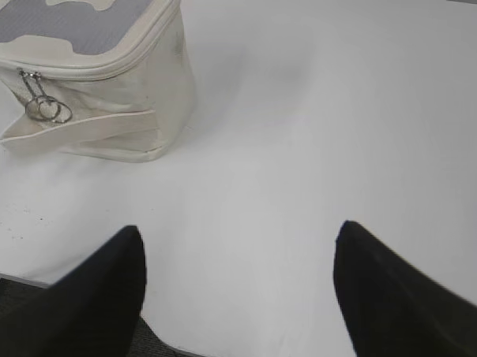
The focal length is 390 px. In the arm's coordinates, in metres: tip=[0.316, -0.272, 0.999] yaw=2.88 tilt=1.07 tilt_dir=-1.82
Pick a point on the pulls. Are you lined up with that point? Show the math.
Pulls: pixel (46, 106)
Where the gripper would land, going straight down: below the picture
Error right in the picture ≈ -0.177 m
Error up in the picture ≈ 0.212 m
Picture right, in the arm's axes = (cos(yaw), sin(yaw)) = (cos(2.88), sin(2.88)) = (-0.966, 0.259)
Picture up, in the arm's axes = (-sin(yaw), cos(yaw)) = (-0.259, -0.966)
Move = error right * picture right + error up * picture up = -0.177 * (-0.966, 0.259) + 0.212 * (-0.259, -0.966) = (0.116, -0.251) m
Goal = tip + move = (0.316, -0.272) + (0.116, -0.251) = (0.432, -0.523) m
Distance to move = sqrt(0.116^2 + (-0.251)^2) = 0.277 m
Lined up (within 0.02 m)? 0.277 >= 0.02, so no
